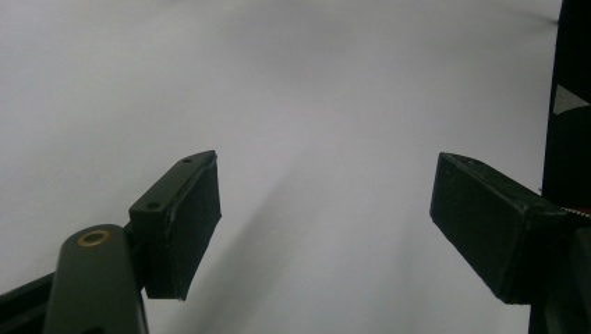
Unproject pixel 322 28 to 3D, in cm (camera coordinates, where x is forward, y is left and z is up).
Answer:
(23.4, -2.1, 10.8)

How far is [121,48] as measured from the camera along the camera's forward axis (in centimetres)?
18.4

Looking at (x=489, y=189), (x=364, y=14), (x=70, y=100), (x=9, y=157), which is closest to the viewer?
(x=489, y=189)

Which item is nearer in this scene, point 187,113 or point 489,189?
point 489,189

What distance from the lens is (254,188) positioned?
159 millimetres

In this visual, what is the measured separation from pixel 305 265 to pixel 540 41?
0.326 metres

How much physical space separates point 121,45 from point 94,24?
24 mm

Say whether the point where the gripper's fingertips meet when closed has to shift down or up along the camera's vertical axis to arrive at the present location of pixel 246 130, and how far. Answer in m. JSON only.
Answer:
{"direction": "up", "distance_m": 0.023}

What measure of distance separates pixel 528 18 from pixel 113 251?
16.11 inches

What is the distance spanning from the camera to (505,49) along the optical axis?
0.901ft

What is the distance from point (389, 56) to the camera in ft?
0.772

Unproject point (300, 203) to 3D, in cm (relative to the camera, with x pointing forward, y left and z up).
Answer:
(16.1, -0.3, -1.9)

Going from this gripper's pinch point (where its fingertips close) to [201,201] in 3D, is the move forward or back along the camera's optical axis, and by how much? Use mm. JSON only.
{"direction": "back", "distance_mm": 26}

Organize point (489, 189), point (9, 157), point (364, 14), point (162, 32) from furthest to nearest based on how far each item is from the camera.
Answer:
point (364, 14) > point (162, 32) > point (9, 157) > point (489, 189)

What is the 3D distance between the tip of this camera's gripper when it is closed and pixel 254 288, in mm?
65

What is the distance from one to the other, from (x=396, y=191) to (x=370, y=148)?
3.1cm

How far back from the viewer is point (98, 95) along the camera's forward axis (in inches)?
6.50

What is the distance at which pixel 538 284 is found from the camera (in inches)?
2.76

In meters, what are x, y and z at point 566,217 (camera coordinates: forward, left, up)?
(0.066, -0.059, -0.011)

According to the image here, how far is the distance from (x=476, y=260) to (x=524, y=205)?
23 millimetres

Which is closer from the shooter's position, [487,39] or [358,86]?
[358,86]

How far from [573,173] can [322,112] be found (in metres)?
0.197

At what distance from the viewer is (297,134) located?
18.2 cm

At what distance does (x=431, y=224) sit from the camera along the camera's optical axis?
0.565 ft

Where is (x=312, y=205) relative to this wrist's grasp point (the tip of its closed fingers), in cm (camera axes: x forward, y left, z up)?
(5.0, 0.1, -1.8)

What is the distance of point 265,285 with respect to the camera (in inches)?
5.42

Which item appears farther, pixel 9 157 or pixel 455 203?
pixel 9 157
